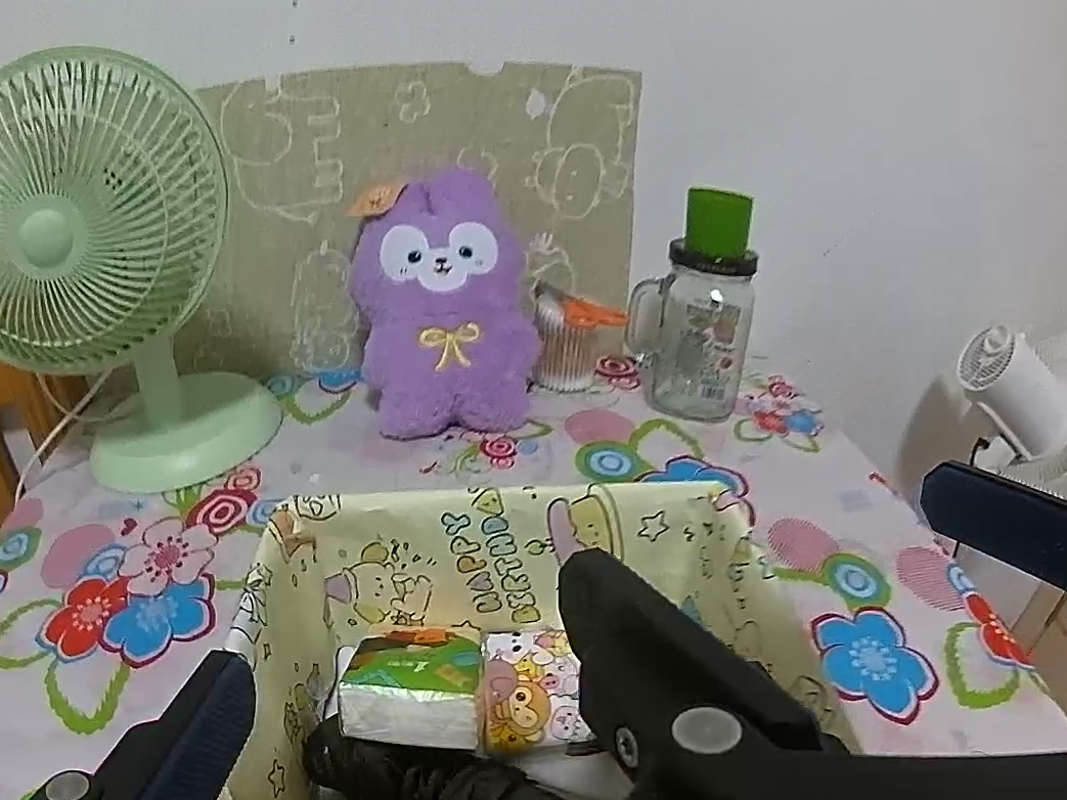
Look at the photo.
- How wide is the purple plush toy, so I know how far to open the claw?
A. 2.2 in
B. 10.2 in
C. 4.7 in
- C
- At what distance from the camera does the green desk fan appear?
A. 5.7 in
B. 10.6 in
C. 19.7 in
D. 3.0 in
- B
- Camera distance of the purple plush toy?
A. 10.8 in
B. 17.8 in
- B
